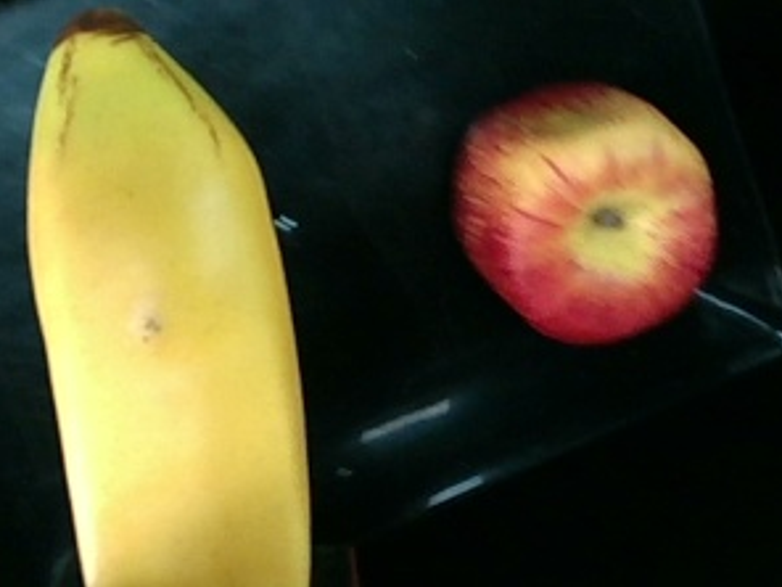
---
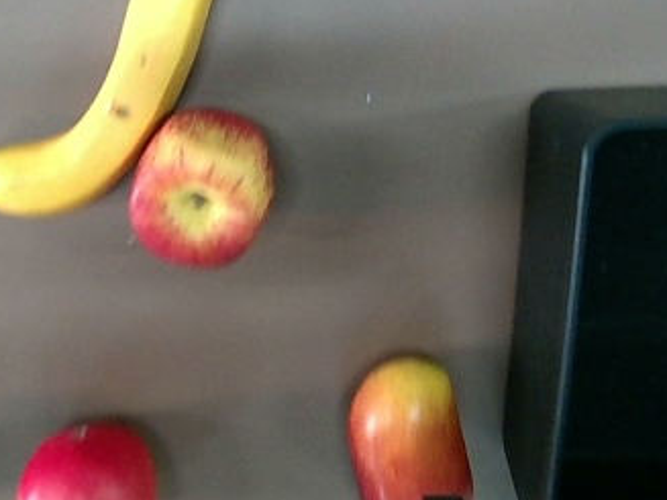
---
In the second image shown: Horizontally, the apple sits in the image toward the left.
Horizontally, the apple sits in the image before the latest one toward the right.
